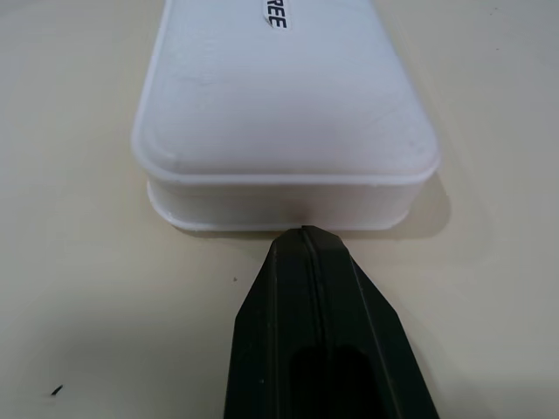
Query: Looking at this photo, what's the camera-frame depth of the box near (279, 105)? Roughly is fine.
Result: about 9 centimetres
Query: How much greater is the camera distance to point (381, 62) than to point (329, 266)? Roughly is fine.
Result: about 4 centimetres
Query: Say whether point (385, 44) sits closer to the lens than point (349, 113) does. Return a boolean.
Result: false
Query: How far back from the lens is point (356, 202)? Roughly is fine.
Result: about 9 centimetres
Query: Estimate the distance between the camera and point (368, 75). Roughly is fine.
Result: about 10 centimetres
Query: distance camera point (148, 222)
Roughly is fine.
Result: about 10 centimetres
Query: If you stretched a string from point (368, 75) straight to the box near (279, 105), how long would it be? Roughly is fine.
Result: about 3 centimetres
